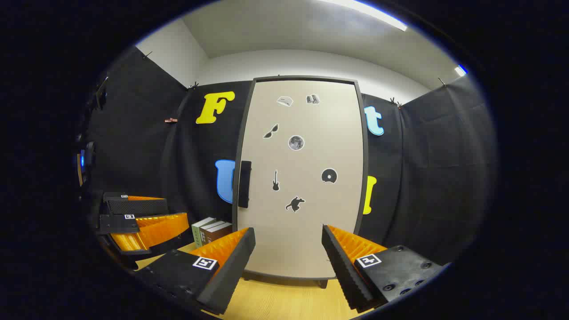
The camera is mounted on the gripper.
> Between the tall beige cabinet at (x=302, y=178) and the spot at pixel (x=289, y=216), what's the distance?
12.7 cm.
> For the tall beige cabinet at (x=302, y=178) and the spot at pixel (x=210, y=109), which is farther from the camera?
The spot at pixel (x=210, y=109).
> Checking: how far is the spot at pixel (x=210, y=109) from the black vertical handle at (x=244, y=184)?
87.5 cm.
